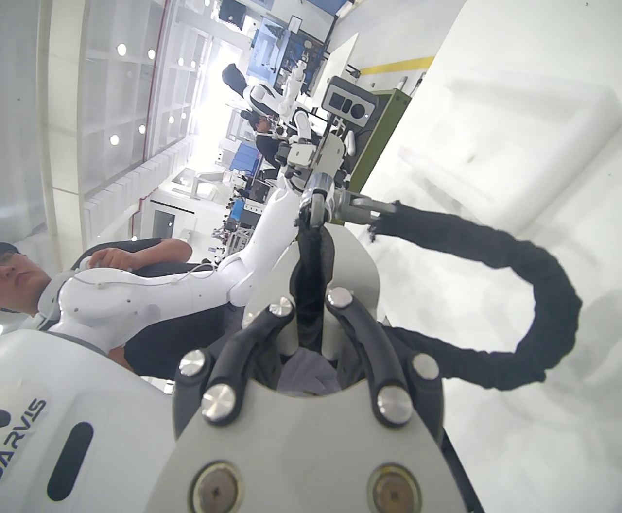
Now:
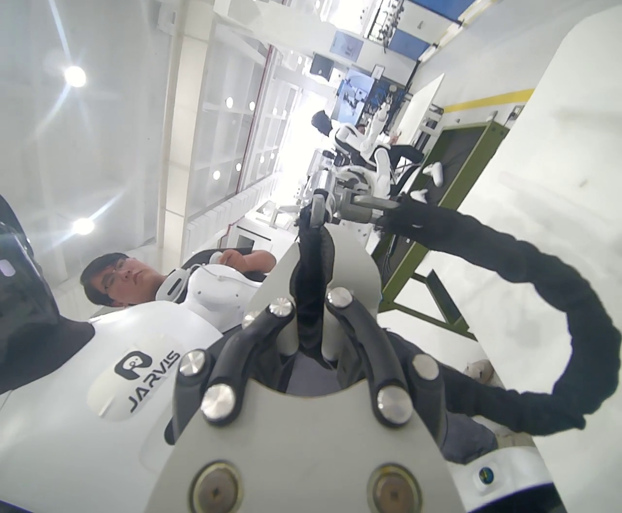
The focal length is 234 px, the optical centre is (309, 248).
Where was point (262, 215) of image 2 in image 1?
[180, 185]
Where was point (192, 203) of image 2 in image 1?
[87, 176]
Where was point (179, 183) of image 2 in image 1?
[65, 153]
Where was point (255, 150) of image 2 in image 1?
[161, 109]
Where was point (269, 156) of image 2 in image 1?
[180, 115]
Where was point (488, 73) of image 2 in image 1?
[401, 36]
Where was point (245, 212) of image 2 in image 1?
[158, 183]
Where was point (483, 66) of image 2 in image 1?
[397, 28]
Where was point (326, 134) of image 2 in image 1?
[240, 92]
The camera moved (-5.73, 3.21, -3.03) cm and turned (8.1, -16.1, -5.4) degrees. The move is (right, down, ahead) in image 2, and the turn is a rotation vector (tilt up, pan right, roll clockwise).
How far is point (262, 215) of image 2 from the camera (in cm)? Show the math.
In image 1: (180, 185)
Lens distortion: small
Corrected for the turn = (180, 185) rotated by (-8.1, 16.1, 5.4) degrees = (262, 216)
Shift in y = 216 − 215 = 1 px, too small to triangulate
Estimated depth ≈ 686.2 cm
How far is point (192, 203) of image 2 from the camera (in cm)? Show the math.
In image 1: (87, 176)
Lens distortion: too large to triangulate
Estimated depth ≈ 536.7 cm
